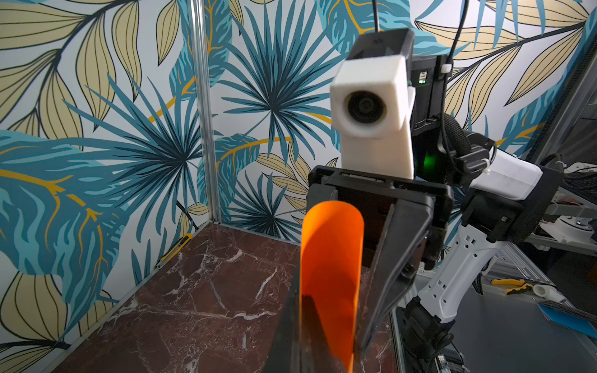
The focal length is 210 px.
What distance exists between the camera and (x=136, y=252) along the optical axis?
612mm

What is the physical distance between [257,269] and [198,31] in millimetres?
741

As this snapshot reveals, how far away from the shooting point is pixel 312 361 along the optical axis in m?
0.059

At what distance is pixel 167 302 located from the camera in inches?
22.42

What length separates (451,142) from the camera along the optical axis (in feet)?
0.717

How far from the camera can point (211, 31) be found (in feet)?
2.186

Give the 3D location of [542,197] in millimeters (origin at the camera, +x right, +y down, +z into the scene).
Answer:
(387, 17, 329)

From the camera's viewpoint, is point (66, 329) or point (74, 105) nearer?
point (74, 105)

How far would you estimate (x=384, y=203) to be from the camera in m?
0.134

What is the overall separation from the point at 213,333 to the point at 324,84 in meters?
0.706

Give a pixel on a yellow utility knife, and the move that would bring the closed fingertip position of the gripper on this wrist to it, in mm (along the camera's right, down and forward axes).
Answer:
[179, 245], offset (-431, 152, 661)

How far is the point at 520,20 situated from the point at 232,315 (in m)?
0.983

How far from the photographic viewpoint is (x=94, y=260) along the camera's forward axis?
0.506m

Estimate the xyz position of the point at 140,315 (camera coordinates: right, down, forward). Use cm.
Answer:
(-40.4, 31.1, 53.2)

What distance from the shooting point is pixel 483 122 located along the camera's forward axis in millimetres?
584

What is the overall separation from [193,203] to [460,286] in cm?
84.7

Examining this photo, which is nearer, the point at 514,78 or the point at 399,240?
the point at 399,240
